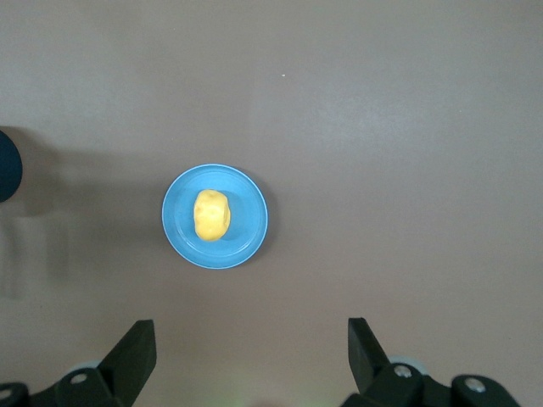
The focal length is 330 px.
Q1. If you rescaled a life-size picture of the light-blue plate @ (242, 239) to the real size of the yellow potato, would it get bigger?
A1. No.

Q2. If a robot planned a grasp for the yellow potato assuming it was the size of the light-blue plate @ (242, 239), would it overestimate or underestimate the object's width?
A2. Overestimate.

